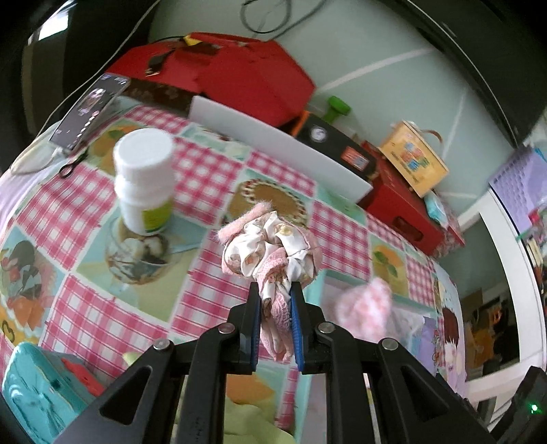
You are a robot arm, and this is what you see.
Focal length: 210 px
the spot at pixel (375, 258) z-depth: 33.3 cm
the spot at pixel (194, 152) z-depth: 27.7 cm
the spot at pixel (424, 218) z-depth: 47.9 cm
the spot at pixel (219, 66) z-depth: 28.2 cm
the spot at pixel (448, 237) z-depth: 56.2 cm
